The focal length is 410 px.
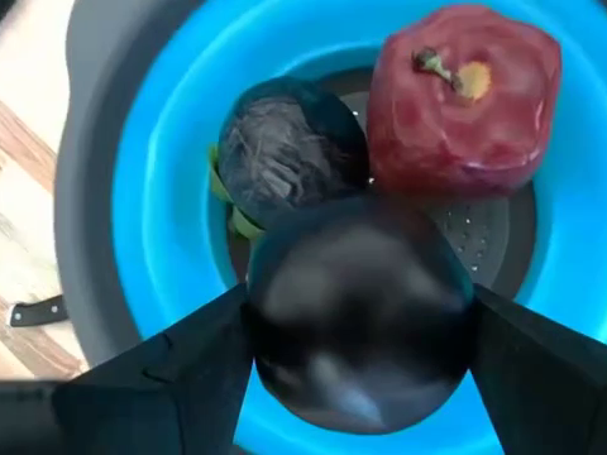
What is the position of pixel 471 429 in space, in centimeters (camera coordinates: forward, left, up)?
(12.7, -5.3, -6.3)

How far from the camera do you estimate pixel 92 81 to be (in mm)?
139

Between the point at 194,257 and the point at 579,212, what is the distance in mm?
137

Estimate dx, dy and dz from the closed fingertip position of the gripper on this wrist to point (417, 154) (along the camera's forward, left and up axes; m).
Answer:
(0.004, -0.016, 0.039)

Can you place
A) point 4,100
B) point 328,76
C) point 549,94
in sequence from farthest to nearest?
point 4,100 → point 328,76 → point 549,94

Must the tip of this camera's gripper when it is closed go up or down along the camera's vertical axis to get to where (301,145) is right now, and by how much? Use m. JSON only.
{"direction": "up", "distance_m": 0.045}

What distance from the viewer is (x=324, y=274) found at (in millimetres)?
85

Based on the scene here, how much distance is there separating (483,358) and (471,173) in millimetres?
48

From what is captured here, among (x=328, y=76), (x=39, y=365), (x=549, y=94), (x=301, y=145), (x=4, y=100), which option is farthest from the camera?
(x=4, y=100)

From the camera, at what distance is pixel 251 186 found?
0.13 metres

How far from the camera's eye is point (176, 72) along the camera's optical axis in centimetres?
15.0

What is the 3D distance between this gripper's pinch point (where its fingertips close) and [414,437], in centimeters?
5.7

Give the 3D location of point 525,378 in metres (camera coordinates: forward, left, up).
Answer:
(0.075, -0.041, -0.028)

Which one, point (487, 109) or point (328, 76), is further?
point (328, 76)

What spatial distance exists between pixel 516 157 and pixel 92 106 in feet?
0.43

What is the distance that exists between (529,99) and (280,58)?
3.52 inches

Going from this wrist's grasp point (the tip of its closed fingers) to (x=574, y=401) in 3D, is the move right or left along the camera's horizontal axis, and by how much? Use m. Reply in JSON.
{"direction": "right", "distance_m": 0.027}

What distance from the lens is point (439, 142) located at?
0.11m

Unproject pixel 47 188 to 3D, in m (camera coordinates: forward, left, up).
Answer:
(0.392, 0.237, 0.036)

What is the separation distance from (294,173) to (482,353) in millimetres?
73

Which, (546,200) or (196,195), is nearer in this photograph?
(546,200)

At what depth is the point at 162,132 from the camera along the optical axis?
0.15 metres

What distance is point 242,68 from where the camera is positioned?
15.5 centimetres

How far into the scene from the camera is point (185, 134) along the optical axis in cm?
15.7

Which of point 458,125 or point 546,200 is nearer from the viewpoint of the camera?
point 458,125

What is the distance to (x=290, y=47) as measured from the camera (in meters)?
0.15

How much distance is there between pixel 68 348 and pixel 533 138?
0.40 m
